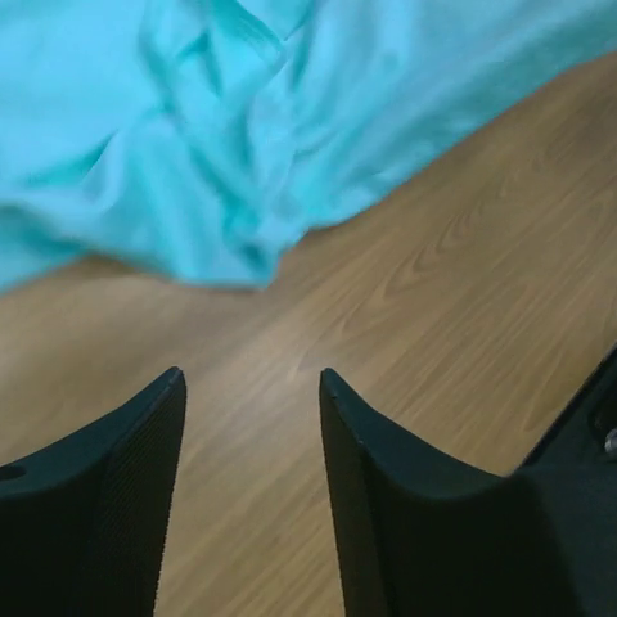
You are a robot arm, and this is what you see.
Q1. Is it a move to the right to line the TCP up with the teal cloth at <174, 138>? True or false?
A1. False

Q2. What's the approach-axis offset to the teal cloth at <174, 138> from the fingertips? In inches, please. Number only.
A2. 7.5

